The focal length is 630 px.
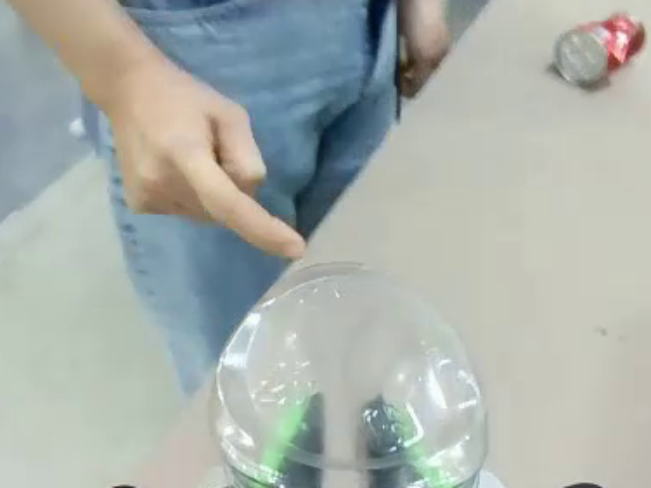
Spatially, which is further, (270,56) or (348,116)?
(348,116)

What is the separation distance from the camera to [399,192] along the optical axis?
393 mm

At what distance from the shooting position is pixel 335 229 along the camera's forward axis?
363 millimetres

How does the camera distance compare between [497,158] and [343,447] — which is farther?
[497,158]

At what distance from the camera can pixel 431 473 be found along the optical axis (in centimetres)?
9.5

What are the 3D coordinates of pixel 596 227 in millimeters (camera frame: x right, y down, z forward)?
(179, -12, 391)

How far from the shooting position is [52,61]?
2.19m

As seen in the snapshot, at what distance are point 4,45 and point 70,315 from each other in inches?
61.82

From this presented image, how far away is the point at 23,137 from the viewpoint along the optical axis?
182.6 centimetres

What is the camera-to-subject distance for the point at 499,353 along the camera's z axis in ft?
1.02

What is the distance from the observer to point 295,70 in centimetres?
52.0

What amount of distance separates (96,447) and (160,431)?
131 millimetres

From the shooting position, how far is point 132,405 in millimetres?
1193

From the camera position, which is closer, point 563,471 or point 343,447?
point 343,447

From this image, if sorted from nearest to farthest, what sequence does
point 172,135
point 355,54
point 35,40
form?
point 172,135
point 355,54
point 35,40

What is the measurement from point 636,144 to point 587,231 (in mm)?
144

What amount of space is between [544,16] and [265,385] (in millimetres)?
664

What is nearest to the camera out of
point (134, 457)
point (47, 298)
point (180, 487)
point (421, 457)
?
point (421, 457)

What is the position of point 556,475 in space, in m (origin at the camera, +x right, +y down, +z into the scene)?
(0.107, 0.105, 0.263)

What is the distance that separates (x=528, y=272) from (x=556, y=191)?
0.292 feet

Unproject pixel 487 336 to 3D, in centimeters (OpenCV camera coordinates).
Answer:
(8.4, 4.8, 31.8)

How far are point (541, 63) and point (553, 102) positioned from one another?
7.5 cm

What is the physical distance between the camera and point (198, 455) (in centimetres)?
25.5
